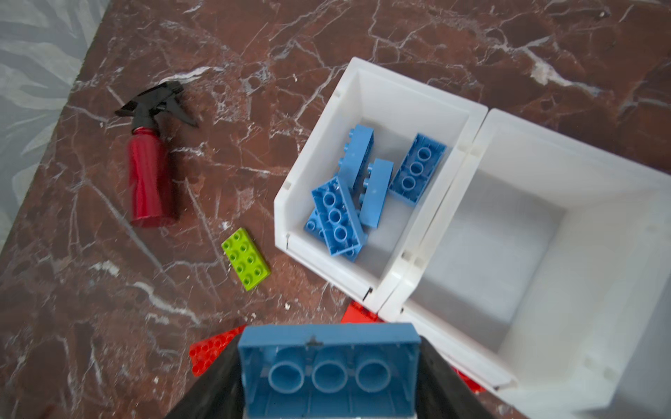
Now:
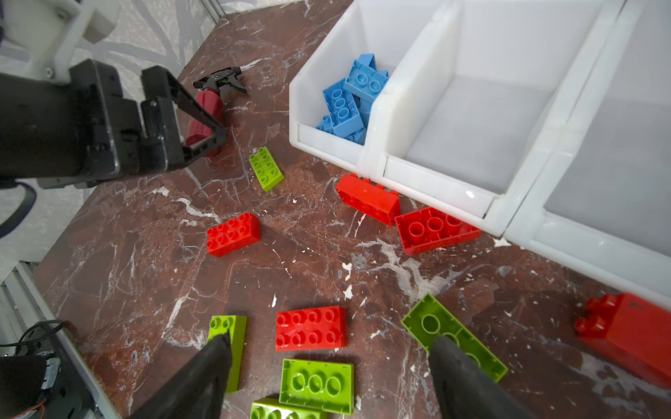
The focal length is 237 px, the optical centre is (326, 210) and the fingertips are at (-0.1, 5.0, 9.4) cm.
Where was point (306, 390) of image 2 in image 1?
out of view
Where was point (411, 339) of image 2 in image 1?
out of view
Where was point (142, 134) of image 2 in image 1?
out of view
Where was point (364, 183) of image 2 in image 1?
[373, 319]
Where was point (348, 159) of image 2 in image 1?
[352, 289]
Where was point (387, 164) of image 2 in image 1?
[400, 316]
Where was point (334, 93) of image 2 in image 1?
[326, 198]
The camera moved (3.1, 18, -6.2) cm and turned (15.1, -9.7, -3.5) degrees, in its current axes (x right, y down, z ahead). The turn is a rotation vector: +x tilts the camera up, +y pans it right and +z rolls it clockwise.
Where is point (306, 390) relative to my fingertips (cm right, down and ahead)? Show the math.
Same point in image 1: out of view, so can't triangulate
Depth by eye ≈ 20.4 cm
Right of the camera ≈ -1.7 cm
Down from the camera ≈ 14.5 cm
From the fingertips = (right, down, depth) − fingertips = (-1.7, 14.5, 20.4) − (-0.1, 5.0, 9.4) = (-1.6, 9.5, 11.0) cm
Would the fingertips close on that exact spot? no
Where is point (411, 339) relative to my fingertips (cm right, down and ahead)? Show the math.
Same point in image 1: out of view, so can't triangulate
Depth by eye ≈ 19.9 cm
Right of the camera ≈ 7.1 cm
Down from the camera ≈ 10.1 cm
From the fingertips = (right, down, depth) − fingertips = (7.1, 10.1, 19.9) − (-0.1, 5.0, 9.4) = (7.2, 5.1, 10.5) cm
Would the fingertips close on that exact spot? no
